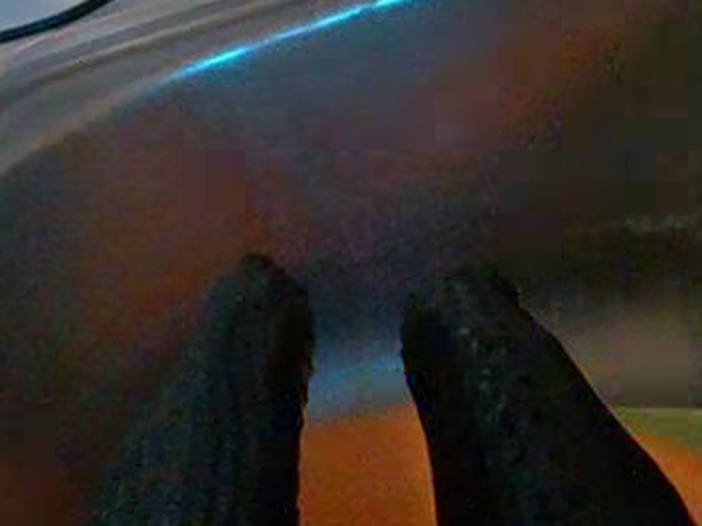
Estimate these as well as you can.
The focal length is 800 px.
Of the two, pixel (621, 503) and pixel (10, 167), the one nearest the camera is pixel (621, 503).
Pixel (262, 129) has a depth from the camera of 11.7 in.
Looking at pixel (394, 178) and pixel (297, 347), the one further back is pixel (394, 178).
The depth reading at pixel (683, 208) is 12.1 in.
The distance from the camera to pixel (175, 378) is 3.0 in.
